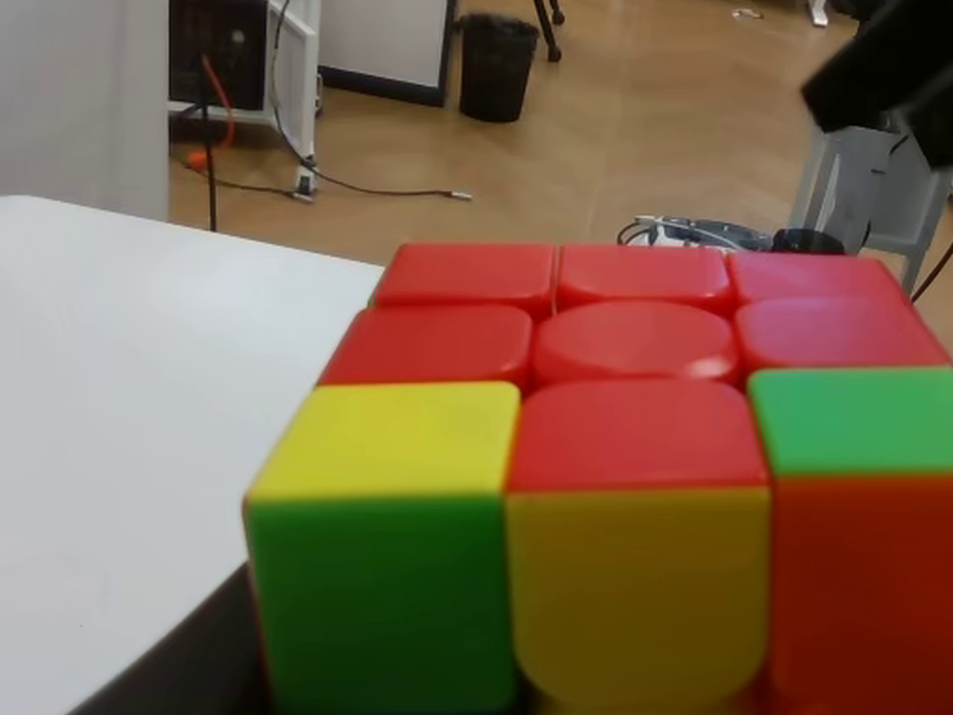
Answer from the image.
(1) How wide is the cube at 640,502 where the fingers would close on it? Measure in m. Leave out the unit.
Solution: 0.018
